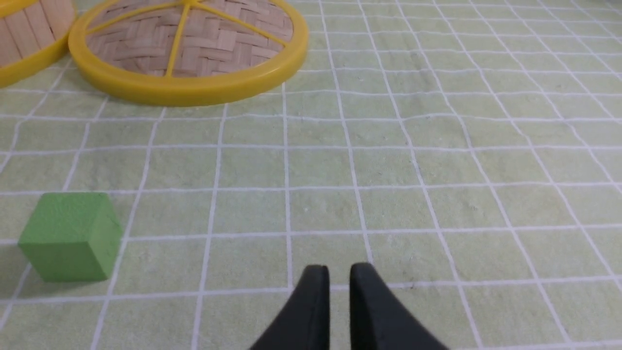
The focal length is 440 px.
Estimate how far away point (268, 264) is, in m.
0.257
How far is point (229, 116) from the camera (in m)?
0.356
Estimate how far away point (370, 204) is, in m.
0.294
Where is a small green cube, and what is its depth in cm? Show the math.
Pixel: (68, 235)
Opposite edges: (70, 192), (70, 282)
Apparent size = 282 − 192 = 90 px
Real size ≈ 4.8 cm
Distance from the camera = focal length × real size / apparent size = 440 × 4.8 / 90 = 23.5 cm
